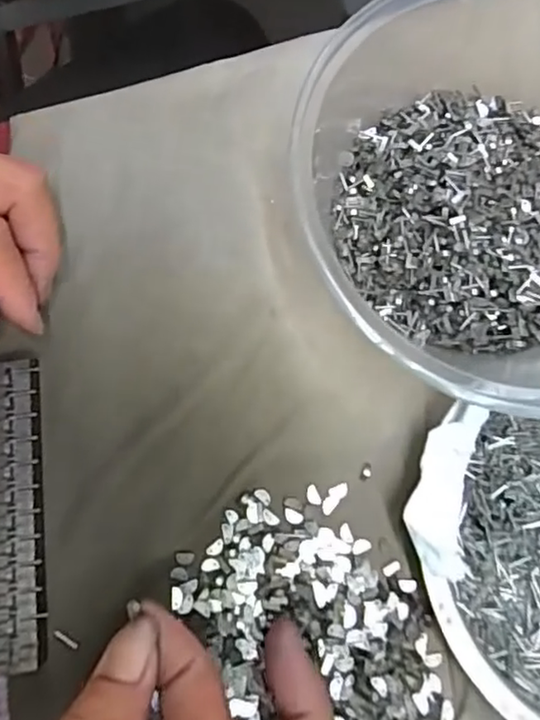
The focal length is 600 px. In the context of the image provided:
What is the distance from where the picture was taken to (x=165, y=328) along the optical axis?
236 mm

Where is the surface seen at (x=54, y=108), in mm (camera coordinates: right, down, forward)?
(-98, -114, 250)

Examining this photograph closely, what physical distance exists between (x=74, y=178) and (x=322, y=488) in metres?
0.156

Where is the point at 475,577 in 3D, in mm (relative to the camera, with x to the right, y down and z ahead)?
(70, 67, 234)

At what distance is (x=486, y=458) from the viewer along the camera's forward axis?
0.776ft

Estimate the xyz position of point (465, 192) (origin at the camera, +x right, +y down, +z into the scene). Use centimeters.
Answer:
(7.3, -6.5, 21.8)

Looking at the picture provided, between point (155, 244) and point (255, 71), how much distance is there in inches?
3.71

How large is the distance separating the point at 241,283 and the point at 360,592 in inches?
4.47

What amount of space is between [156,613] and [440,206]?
0.537 feet

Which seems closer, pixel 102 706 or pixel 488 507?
pixel 102 706

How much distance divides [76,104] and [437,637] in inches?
9.84

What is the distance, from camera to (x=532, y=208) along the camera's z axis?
0.218 metres

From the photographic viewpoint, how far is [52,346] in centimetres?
23.5

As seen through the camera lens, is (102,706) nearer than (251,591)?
Yes

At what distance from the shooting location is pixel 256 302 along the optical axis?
0.776 feet

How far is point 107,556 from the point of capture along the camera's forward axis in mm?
235

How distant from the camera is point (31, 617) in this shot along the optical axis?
0.230 meters

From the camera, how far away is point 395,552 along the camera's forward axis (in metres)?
0.239

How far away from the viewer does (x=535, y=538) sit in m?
0.236

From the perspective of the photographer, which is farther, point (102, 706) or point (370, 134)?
point (370, 134)

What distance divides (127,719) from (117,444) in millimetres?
79
